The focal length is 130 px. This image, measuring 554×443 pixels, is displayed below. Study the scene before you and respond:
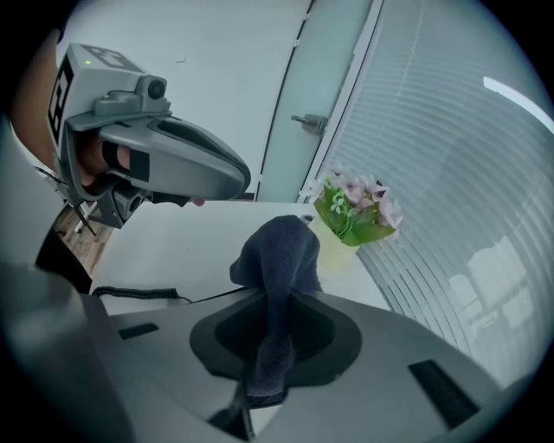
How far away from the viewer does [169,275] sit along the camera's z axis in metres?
0.173

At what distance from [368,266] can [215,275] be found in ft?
1.225

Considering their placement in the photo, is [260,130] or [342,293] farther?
[260,130]

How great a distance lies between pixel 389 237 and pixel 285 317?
8.40 inches

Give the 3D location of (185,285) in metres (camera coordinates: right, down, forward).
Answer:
(-0.148, 0.105, 0.173)

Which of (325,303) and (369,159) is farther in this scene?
(369,159)

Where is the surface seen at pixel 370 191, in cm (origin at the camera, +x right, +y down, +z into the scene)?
(16.4, -5.2, 20.0)

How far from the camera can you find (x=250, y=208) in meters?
0.360

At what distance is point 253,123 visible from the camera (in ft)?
3.484

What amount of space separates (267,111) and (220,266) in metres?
1.355

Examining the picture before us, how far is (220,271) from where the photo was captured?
0.690 ft

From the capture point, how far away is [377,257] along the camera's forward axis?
28.8 centimetres

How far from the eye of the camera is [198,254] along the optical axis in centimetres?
22.0

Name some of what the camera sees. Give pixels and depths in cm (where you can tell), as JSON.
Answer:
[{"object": "door handle", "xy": [311, 122], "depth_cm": 45.3}, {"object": "cloth", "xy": [279, 255]}]

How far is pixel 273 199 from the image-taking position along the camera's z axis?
1.057m

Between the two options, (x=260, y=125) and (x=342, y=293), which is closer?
(x=342, y=293)

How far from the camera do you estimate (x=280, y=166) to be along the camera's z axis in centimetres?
90.3

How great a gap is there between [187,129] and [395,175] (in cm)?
39.3
